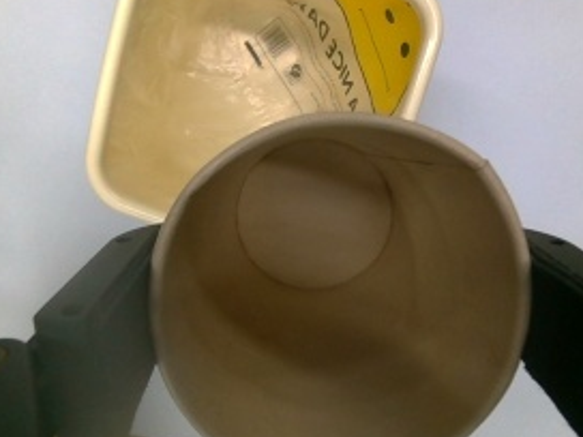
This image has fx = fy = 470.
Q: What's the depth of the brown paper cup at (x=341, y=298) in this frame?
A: ~16.6 centimetres
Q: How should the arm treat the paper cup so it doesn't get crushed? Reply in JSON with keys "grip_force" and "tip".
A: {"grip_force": "low", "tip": "squeeze just enough to stop it slipping, since the thin wall can buckle"}
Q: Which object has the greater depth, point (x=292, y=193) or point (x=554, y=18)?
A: point (x=554, y=18)
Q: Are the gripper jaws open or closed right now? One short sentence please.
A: They're open, with the cup sitting between them.
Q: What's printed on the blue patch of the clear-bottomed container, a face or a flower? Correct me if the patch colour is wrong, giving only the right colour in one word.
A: Yellow
